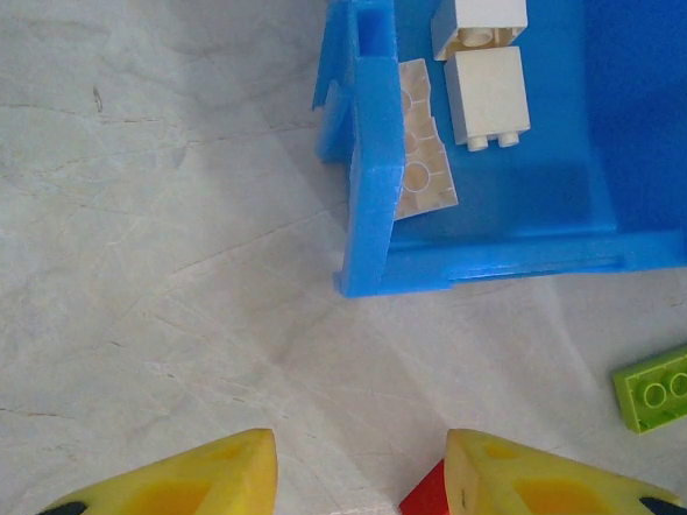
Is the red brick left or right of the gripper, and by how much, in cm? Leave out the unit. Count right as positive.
+3.2
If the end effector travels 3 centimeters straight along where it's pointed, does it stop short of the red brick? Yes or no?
yes
